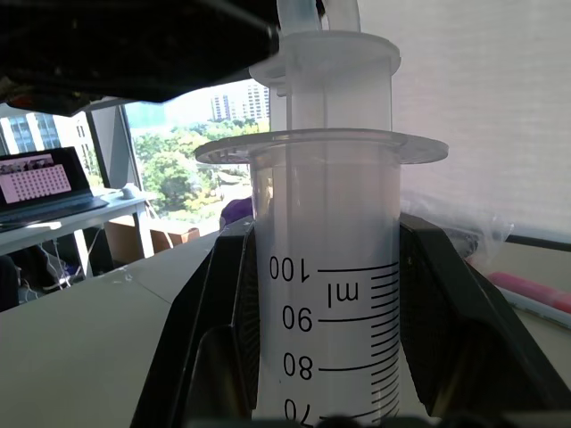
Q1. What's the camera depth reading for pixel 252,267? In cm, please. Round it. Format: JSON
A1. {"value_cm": 8}

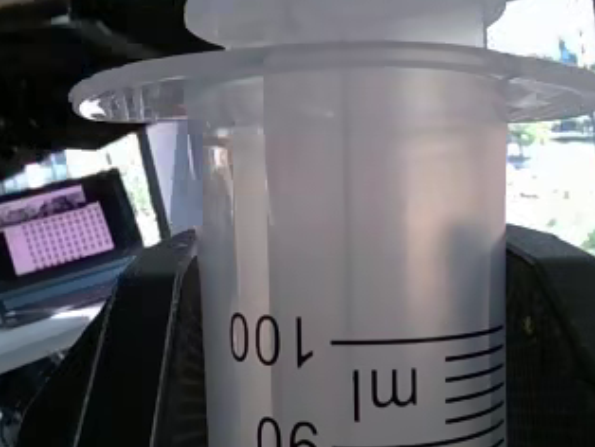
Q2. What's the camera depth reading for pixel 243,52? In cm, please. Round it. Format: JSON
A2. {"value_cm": 8}

